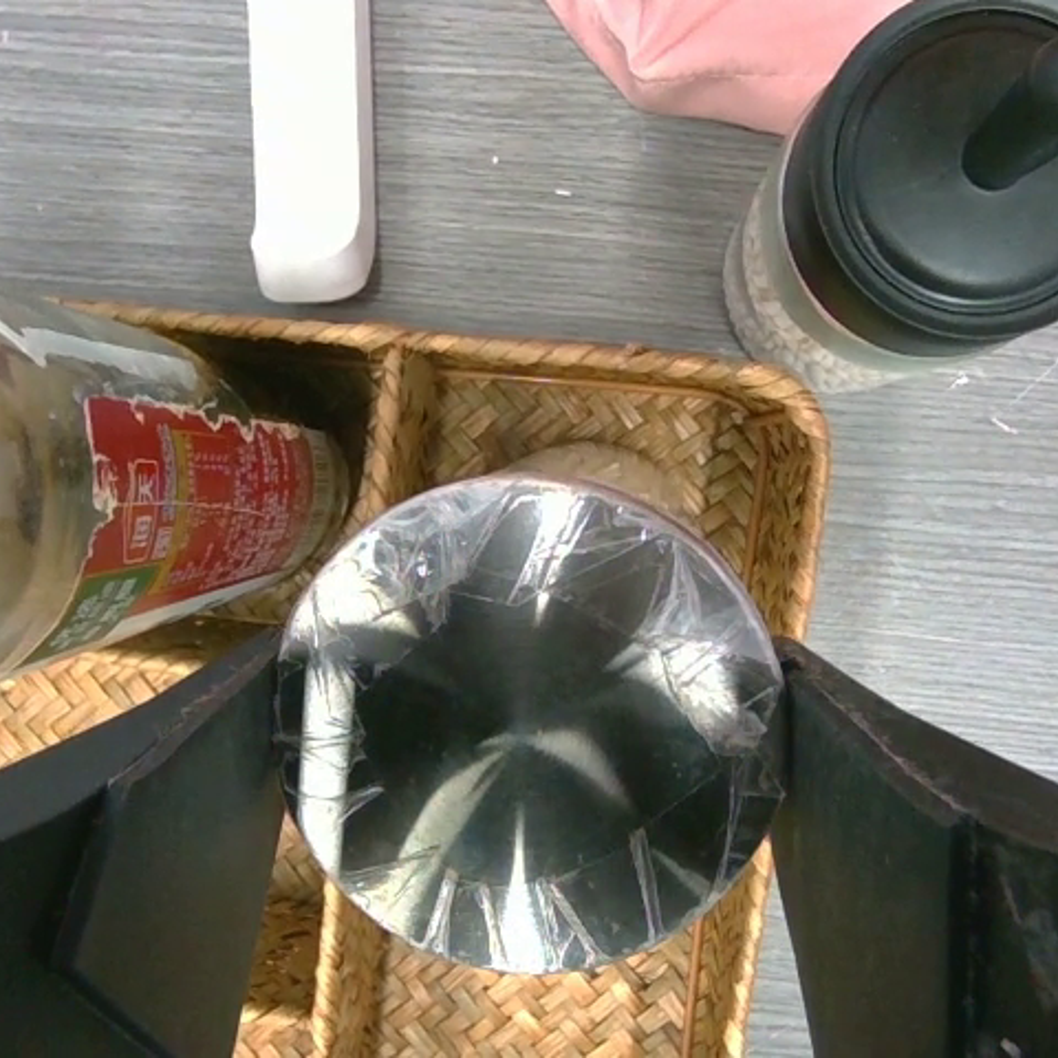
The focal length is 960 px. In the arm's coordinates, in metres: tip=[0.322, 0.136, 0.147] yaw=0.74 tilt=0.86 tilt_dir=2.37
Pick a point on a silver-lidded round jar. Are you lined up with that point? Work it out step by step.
Silver-lidded round jar: at (532, 752)
Spot straight below the gripper: (520, 656)
Gap right in the picture ≈ 0.003 m
Gap up in the picture ≈ -0.008 m
Picture right, in the arm's axes = (cos(yaw), sin(yaw)) = (cos(0.74), sin(0.74)) = (0.738, 0.674)
Picture up, in the arm's axes = (-sin(yaw), cos(yaw)) = (-0.674, 0.738)
Move = gap right · picture right + gap up · picture up = 0.003 · (0.738, 0.674) + (-0.008) · (-0.674, 0.738) = (0.008, -0.004) m
Goal = tip + move = (0.322, 0.136) + (0.008, -0.004) = (0.330, 0.132) m
Distance to move = √(0.008² + (-0.004)²) = 0.009 m
Lined up (within 0.02 m)? 0.009 < 0.02, so yes
